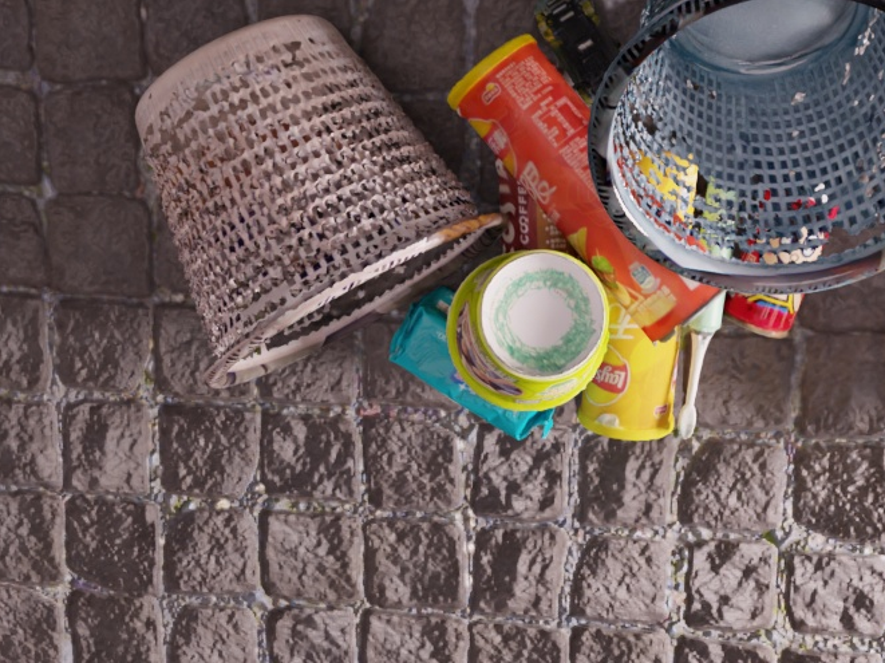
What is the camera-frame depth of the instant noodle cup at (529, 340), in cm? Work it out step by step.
Edge pixels: (446, 327), (609, 327)
True span parallel to the image plane: about 10.5 cm
Span in pixels = 609 - 446 = 163 px
Focal length: about 1230 px
Distance from the camera = focal length * true span / span in pixels = 1230 * 10.5 / 163 = 79.2 cm
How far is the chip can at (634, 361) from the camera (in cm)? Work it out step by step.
Edge pixels: (608, 278), (610, 438)
True span parallel to the image plane: about 11.6 cm
Span in pixels = sqrt((610 - 608)^2 + (438 - 278)^2) = 160 px
Distance from the camera = focal length * true span / span in pixels = 1230 * 11.6 / 160 = 89.2 cm
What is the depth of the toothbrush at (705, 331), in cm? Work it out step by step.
Edge pixels: (725, 248), (677, 437)
True span parallel to the image plane: about 13.9 cm
Span in pixels = sqrt((725 - 677)^2 + (437 - 248)^2) = 195 px
Distance from the camera = focal length * true span / span in pixels = 1230 * 13.9 / 195 = 87.7 cm
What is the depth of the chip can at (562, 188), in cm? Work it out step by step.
Edge pixels: (480, 60), (690, 319)
True span parallel to the image plane: about 22.0 cm
Span in pixels = sqrt((690 - 480)^2 + (319 - 60)^2) = 333 px
Distance from the camera = focal length * true span / span in pixels = 1230 * 22.0 / 333 = 81.3 cm
